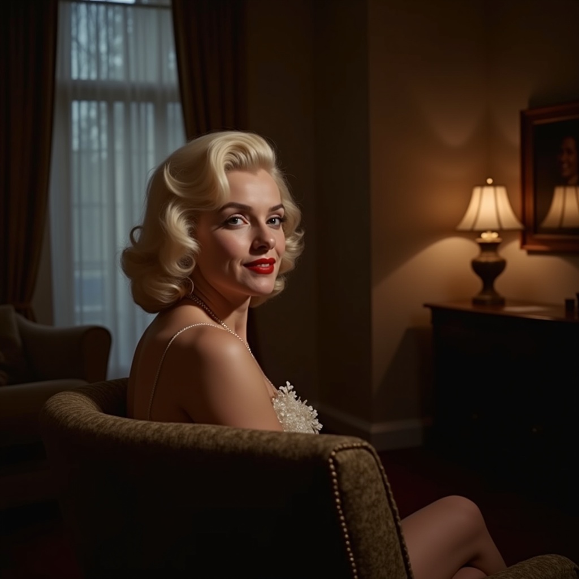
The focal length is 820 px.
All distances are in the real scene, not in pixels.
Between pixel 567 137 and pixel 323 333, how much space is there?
213cm

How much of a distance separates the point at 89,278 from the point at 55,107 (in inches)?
43.9

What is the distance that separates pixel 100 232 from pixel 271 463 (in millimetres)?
4542

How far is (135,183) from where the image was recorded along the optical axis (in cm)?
548

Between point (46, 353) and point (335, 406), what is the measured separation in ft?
6.60

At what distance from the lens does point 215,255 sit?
64.7 inches

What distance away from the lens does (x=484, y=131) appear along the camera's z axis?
17.2ft

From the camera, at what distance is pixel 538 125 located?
4.71 metres

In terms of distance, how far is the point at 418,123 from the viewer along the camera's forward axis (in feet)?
16.6

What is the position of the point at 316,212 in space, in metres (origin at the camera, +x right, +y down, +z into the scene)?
(0.19, -0.54, 5.76)

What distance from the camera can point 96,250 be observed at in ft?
17.7

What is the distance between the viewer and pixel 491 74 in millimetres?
5191

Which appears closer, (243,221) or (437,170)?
(243,221)

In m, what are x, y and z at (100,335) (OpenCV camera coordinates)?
(-1.03, 0.25, 4.48)

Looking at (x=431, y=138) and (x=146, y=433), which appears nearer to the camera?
(x=146, y=433)

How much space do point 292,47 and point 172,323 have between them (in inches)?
177

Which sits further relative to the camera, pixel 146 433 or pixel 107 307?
pixel 107 307

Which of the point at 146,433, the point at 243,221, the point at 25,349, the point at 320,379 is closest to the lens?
the point at 146,433

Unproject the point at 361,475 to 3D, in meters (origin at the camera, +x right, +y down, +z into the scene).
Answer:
(0.09, 0.24, 1.05)

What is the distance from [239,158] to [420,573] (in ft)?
2.91

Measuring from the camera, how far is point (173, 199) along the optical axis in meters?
1.63

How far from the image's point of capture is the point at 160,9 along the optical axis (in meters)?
5.43

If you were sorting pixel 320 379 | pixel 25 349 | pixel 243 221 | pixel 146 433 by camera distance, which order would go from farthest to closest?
pixel 320 379 → pixel 25 349 → pixel 243 221 → pixel 146 433
